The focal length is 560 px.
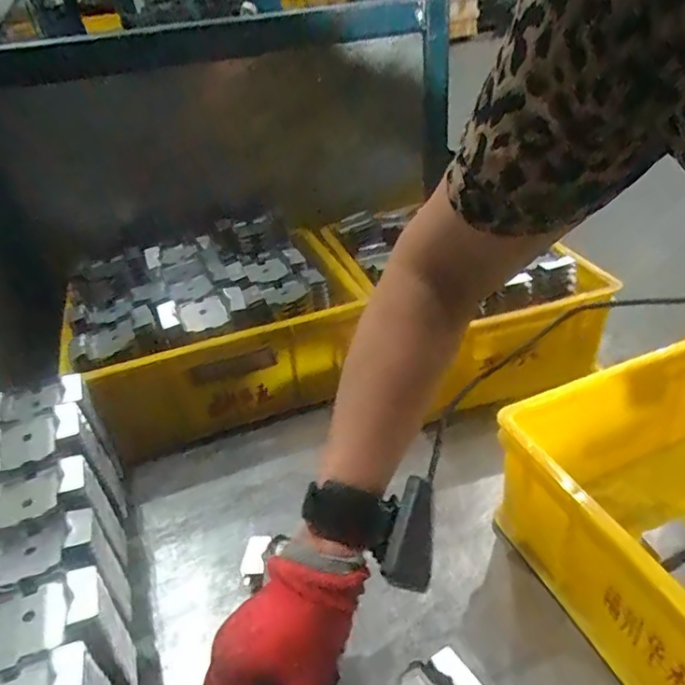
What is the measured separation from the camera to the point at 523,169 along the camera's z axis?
0.281 metres

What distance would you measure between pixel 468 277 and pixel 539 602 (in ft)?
0.935

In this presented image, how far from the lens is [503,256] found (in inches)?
13.75

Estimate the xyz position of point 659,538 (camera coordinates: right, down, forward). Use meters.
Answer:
(0.246, 0.152, 0.431)

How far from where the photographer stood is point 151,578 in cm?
49.5

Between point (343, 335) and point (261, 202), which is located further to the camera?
point (261, 202)

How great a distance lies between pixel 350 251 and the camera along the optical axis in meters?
0.726

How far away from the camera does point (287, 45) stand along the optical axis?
691mm

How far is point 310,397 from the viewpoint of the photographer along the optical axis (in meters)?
0.667

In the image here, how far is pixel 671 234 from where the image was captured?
0.648 meters

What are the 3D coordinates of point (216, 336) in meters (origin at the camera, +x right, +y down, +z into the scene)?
(-0.131, -0.006, 0.581)

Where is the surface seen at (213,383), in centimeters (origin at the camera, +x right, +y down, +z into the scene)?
(-13.9, 4.4, 59.9)

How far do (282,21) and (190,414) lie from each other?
0.479 m

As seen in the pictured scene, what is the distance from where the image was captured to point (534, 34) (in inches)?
9.76

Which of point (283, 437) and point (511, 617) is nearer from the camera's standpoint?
point (511, 617)

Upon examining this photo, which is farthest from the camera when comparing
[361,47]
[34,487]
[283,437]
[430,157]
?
[430,157]

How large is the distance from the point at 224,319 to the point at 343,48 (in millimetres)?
418

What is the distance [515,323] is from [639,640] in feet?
0.985

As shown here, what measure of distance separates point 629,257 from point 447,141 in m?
0.327

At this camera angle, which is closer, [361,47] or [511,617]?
[511,617]

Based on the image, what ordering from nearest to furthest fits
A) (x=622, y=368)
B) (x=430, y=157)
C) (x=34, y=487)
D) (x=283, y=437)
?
(x=34, y=487)
(x=622, y=368)
(x=283, y=437)
(x=430, y=157)

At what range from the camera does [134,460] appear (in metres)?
0.601

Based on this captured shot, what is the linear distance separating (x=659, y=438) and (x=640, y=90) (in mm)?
420
